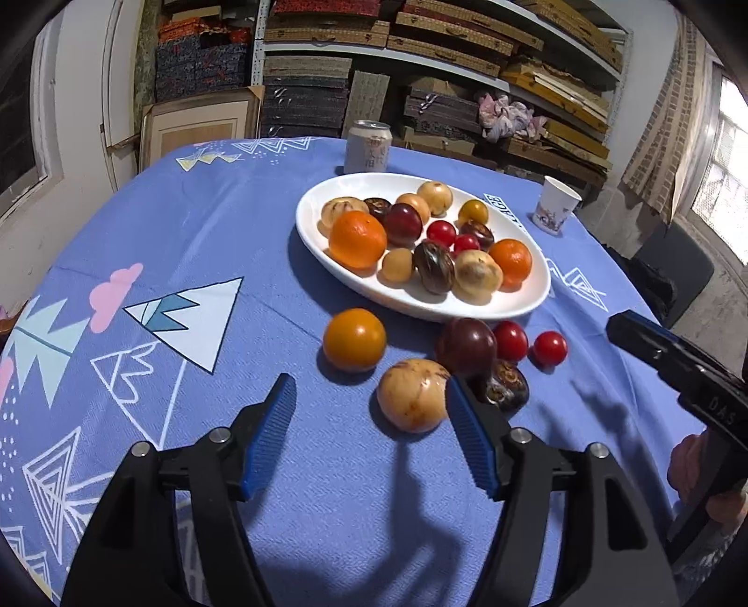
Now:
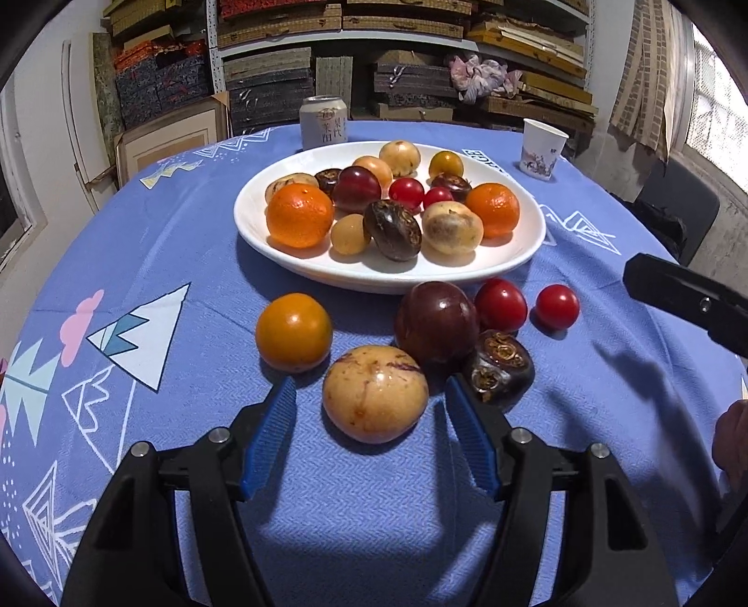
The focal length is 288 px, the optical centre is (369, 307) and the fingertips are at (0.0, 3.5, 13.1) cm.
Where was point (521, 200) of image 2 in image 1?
[533, 256]
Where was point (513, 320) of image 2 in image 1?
[516, 354]
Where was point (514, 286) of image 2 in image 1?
[521, 329]
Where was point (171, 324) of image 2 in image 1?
[225, 313]
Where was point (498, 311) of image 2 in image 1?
[507, 345]
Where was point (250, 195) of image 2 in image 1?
[308, 208]
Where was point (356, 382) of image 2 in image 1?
[413, 384]
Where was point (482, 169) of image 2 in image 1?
[503, 221]
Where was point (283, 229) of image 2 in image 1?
[347, 250]
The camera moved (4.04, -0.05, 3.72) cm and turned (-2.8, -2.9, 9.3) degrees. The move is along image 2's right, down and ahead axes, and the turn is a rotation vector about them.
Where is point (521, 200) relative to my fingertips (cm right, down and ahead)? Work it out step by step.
In image 1: (533, 256)
Lens distortion: too large to triangulate
Depth by eye ≈ 22.5 cm
Right of the camera ≈ 14.0 cm
Down from the camera ≈ -9.8 cm
From the fingertips = (right, down, depth) − fingertips = (14.0, -9.8, 22.5) − (0.0, 3.5, 13.1) = (14.0, -13.3, 9.4) cm
If I closed now, would that point be between the fingertips? no
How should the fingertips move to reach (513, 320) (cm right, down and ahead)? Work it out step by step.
In image 1: (516, 354)
Lens distortion: too large to triangulate
Depth by eye ≈ 14.7 cm
Right of the camera ≈ 8.1 cm
Down from the camera ≈ 0.7 cm
From the fingertips = (right, down, depth) − fingertips = (8.1, 0.7, 14.7) − (0.0, 3.5, 13.1) = (8.1, -2.8, 1.6) cm
If I closed now, would that point be between the fingertips? no
